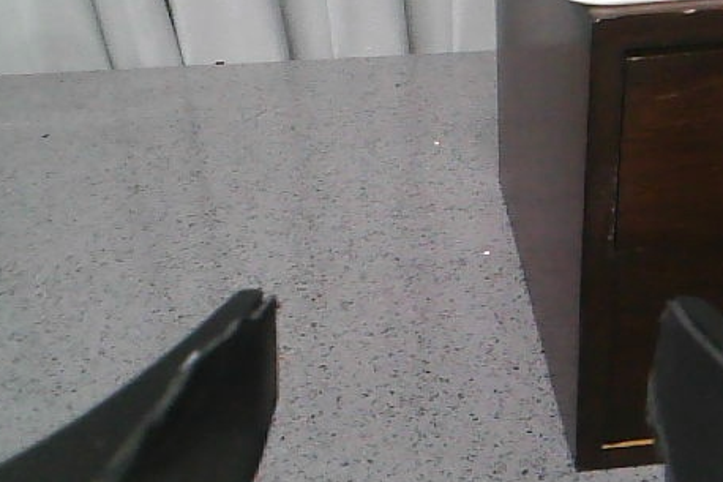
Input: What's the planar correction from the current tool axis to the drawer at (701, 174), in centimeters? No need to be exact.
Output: It's 9 centimetres to the right and 4 centimetres down in the gripper's frame.
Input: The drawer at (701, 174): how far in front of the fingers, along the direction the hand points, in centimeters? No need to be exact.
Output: About 16 centimetres, forward only.
